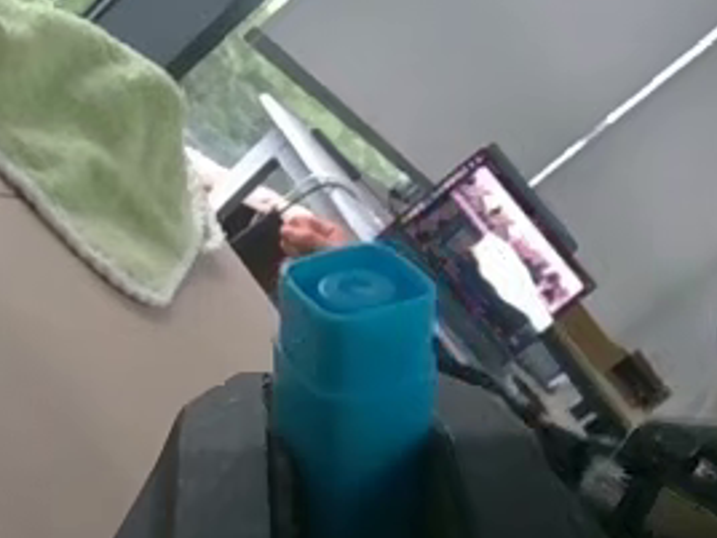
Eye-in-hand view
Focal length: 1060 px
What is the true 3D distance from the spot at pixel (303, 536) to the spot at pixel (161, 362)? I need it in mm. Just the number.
410
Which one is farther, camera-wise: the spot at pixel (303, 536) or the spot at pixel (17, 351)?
spot at pixel (17, 351)
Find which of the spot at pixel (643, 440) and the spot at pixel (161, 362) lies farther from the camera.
spot at pixel (161, 362)
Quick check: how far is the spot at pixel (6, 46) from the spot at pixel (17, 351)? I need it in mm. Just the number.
186
